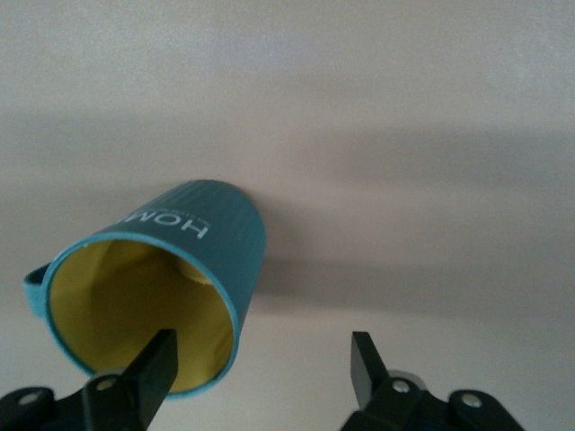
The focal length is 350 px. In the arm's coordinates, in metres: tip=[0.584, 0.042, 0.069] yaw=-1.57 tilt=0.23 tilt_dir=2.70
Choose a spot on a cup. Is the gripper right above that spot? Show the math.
Cup: pixel (176, 265)
Going straight down, the gripper lands at: (283, 270)
Offset right in the picture: about -0.074 m
Offset up in the picture: about 0.002 m
Picture right, in the arm's axes = (cos(yaw), sin(yaw)) = (cos(-1.57), sin(-1.57)) = (0.001, -1.000)
Picture up, in the arm's axes = (-sin(yaw), cos(yaw)) = (1.000, 0.001)
Move = offset right * picture right + offset up * picture up = -0.074 * (0.001, -1.000) + 0.002 * (1.000, 0.001) = (0.002, 0.074) m
Target = tip + move = (0.584, 0.042) + (0.002, 0.074) = (0.586, 0.116) m
Distance to move = sqrt(0.002^2 + 0.074^2) = 0.074 m
Lined up (within 0.02 m)? 0.074 >= 0.02, so no
